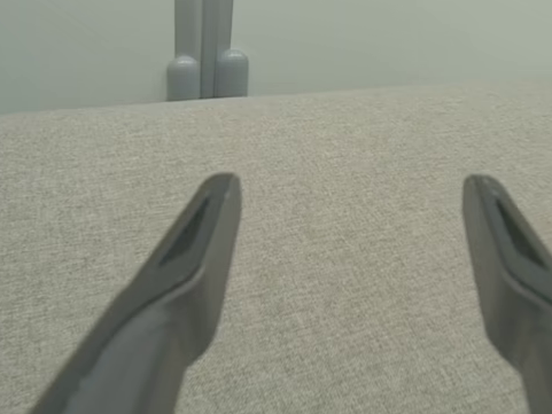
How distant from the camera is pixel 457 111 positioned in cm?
38.0

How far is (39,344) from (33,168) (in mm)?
105

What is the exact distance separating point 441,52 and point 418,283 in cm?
64.1

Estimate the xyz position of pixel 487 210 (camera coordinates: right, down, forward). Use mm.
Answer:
(37, 1, 95)

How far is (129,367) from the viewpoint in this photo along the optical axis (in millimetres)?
75

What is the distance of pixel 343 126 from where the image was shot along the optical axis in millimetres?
343

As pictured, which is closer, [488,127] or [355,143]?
[355,143]

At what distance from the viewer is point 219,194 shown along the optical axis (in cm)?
10.3

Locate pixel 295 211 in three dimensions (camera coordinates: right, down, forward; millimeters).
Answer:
(10, 2, 268)

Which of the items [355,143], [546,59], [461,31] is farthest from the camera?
[546,59]

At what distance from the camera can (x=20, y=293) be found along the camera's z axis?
8.49 inches

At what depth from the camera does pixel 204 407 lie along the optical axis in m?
0.19

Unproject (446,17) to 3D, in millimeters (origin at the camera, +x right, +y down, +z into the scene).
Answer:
(245, -272, 757)

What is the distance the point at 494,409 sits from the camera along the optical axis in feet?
0.65

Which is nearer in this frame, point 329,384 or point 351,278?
point 329,384

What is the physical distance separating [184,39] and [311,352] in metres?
0.51

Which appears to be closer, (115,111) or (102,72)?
(115,111)

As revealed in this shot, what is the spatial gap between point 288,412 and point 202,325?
0.11 metres

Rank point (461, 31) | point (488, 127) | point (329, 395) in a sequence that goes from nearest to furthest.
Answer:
point (329, 395) < point (488, 127) < point (461, 31)

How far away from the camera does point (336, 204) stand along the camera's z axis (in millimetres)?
275

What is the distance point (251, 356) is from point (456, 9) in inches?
27.48

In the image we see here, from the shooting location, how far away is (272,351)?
0.21m
